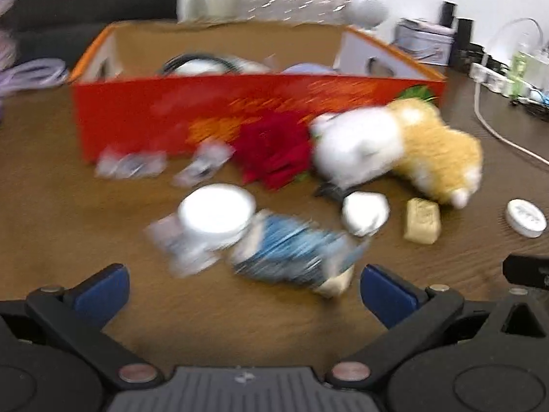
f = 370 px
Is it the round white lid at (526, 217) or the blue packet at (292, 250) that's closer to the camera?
blue packet

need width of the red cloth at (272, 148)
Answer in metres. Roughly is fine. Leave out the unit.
0.06

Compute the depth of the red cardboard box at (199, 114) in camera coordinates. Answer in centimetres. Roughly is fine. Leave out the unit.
27

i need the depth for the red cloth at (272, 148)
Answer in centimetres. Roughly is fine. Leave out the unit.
26

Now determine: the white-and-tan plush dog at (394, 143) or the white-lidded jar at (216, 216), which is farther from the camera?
white-and-tan plush dog

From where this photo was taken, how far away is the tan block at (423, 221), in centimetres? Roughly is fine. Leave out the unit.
22

